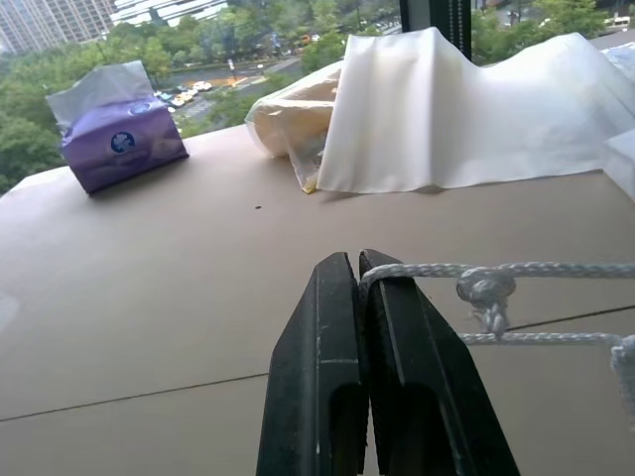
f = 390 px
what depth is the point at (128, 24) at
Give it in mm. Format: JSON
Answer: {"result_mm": 862}
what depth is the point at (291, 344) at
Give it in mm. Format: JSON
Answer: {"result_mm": 65}
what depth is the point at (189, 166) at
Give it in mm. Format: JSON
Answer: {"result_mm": 448}
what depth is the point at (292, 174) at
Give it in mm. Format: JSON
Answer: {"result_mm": 334}
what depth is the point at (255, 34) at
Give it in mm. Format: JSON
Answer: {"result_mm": 946}
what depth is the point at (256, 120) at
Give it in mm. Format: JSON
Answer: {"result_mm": 365}
